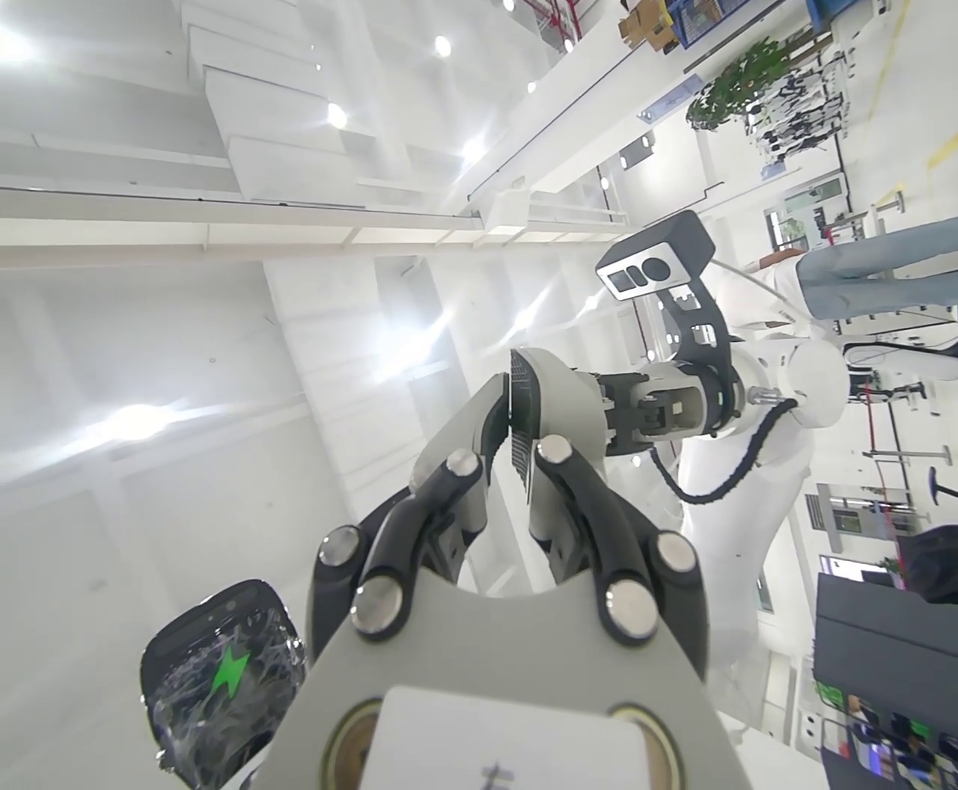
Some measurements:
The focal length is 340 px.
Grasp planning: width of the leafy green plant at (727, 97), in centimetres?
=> 53.6 centimetres
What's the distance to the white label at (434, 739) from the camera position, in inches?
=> 1.8 inches
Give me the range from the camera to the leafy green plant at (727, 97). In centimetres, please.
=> 427.1 centimetres
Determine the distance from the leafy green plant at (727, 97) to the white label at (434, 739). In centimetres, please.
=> 618.5 centimetres
